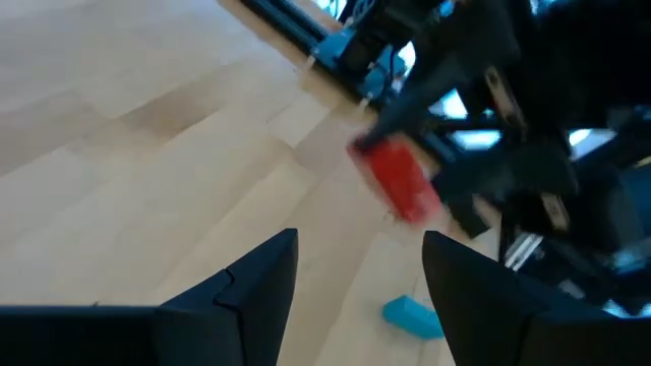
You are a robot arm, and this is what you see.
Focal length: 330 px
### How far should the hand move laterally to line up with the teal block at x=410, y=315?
The arm's lateral step to align the jaws with the teal block at x=410, y=315 is 69 mm right.

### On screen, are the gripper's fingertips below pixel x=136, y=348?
No.

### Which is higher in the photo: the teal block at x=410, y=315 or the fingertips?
In the photo, the fingertips appear higher than the teal block at x=410, y=315.

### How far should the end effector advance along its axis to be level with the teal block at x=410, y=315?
Looking down the gripper's axis, the fingertips are behind the teal block at x=410, y=315 by 160 mm.

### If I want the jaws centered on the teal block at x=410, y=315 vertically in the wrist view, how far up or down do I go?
Seen from the wrist camera, the teal block at x=410, y=315 sits off the gripper axis vertically, at 171 mm down.

